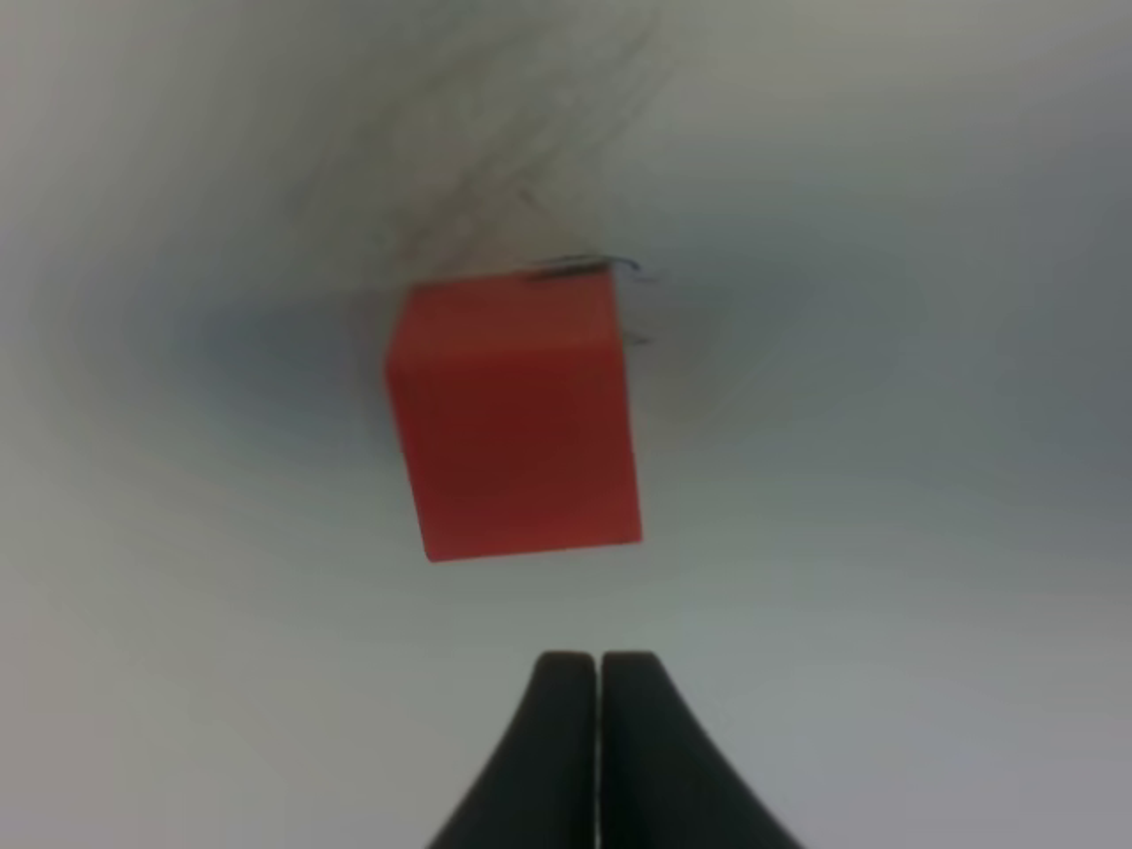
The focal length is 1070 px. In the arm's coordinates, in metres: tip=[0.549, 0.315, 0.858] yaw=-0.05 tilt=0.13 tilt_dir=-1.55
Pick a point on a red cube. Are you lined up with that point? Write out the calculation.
Red cube: at (504, 367)
Where the gripper would land: (589, 411)
Error right in the image ≈ -0.013 m
Error up in the image ≈ 0.008 m
Image right, in the arm's axes = (cos(yaw), sin(yaw)) = (cos(-0.05), sin(-0.05)) = (0.999, -0.050)
Image up, in the arm's axes = (-sin(yaw), cos(yaw)) = (0.050, 0.999)
Move = error right * image right + error up * image up = -0.013 * (0.999, -0.050) + 0.008 * (0.050, 0.999) = (-0.013, 0.009) m
Goal = tip + move = (0.549, 0.315) + (-0.013, 0.009) = (0.536, 0.324) m
Distance to move = sqrt((-0.013)^2 + 0.009^2) = 0.016 m
Lined up (within 0.02 m)? 0.016 < 0.02, so yes
